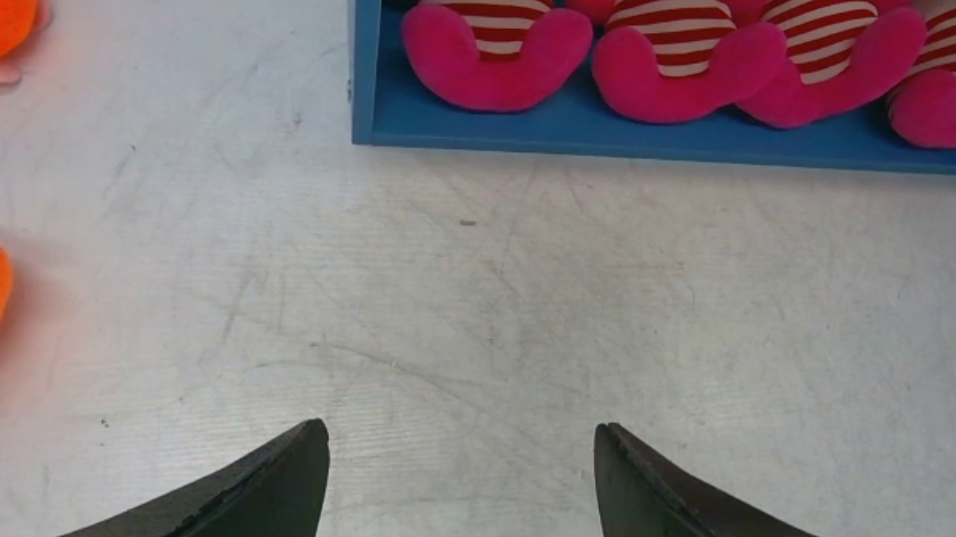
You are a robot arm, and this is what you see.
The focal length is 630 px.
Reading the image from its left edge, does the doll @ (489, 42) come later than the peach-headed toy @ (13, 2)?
yes
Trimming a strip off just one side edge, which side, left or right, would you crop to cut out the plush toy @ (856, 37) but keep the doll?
right
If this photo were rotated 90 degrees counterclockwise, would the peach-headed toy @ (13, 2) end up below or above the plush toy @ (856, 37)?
below
